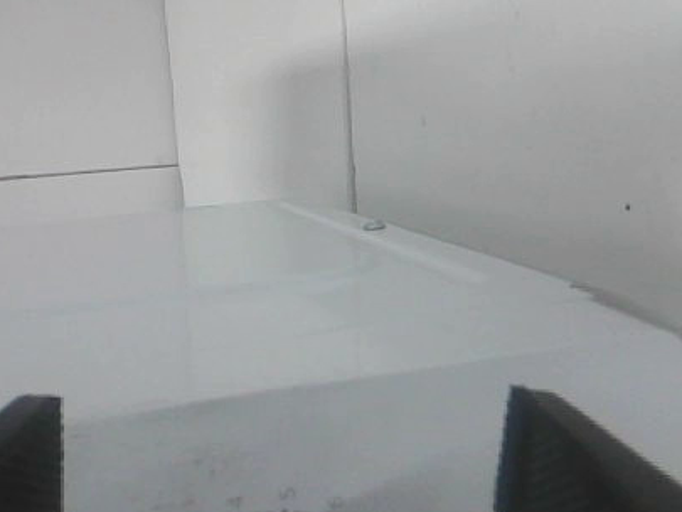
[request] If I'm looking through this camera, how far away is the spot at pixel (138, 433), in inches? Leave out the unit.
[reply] 5.7
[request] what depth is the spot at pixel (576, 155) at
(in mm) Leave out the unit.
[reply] 237
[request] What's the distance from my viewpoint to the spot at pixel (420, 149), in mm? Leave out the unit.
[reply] 336
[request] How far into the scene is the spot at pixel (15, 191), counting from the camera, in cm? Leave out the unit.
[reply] 90.2
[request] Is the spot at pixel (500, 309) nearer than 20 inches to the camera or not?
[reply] Yes.
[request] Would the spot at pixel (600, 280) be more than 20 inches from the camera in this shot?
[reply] No.
